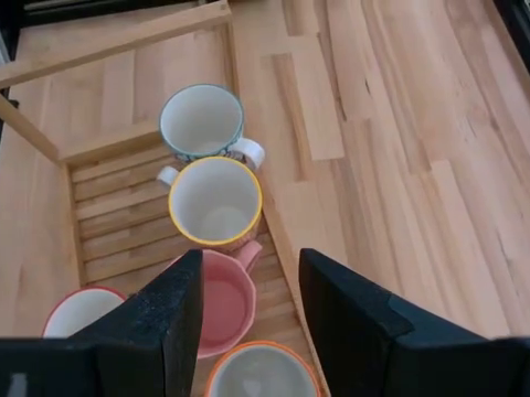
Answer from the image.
- Is the white mug seen at (203, 110) to the left or right of the gripper in the image?
= left
- which is closer to the gripper fingertips, the handle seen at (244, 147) or the orange-patterned mug seen at (215, 199)?
= handle
- For reaching the orange-patterned mug seen at (215, 199), does the pink mug seen at (228, 287) go up or down in the picture?
= up
